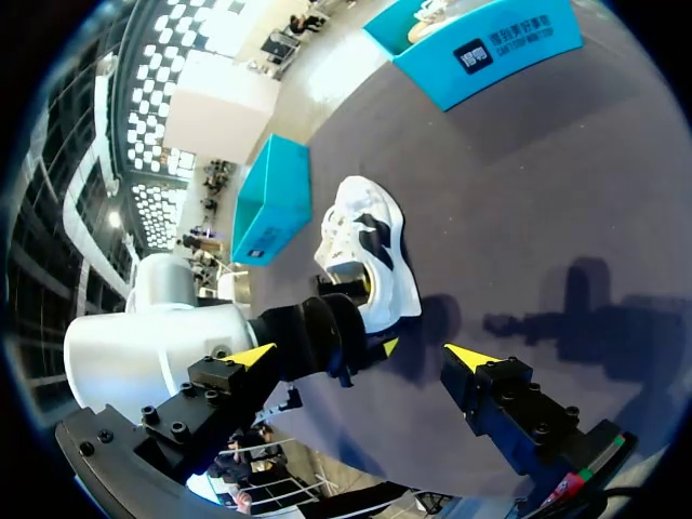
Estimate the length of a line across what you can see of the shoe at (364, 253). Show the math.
Real size ≈ 12.8 cm
Opposite edges: (318, 263), (400, 247)
Apparent size = sqrt((400 - 318)^2 + (263 - 247)^2) = 84 px
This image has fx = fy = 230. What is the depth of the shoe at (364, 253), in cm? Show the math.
Distance from the camera = focal length * real size / apparent size = 230 * 12.8 / 84 = 35.0 cm
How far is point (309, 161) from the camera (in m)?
0.654
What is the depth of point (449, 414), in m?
0.261
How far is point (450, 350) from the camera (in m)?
0.100
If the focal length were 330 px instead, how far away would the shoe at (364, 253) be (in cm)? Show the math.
Distance from the camera = focal length * real size / apparent size = 330 * 12.8 / 84 = 50.3 cm
